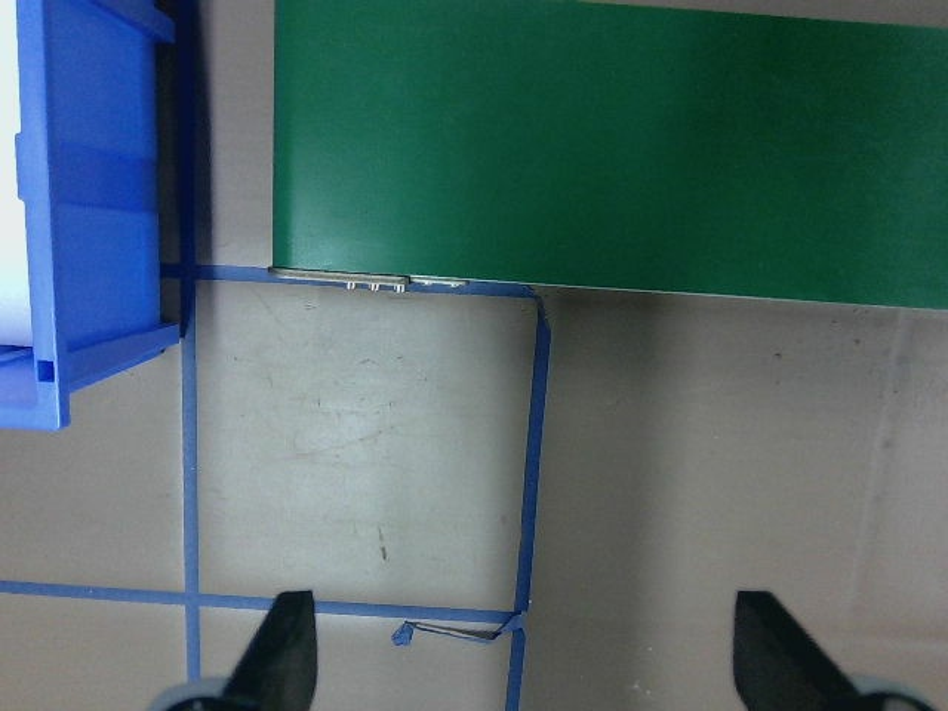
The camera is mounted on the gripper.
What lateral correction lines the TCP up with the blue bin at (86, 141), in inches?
8.6 in left
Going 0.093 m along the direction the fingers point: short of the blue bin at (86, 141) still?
yes
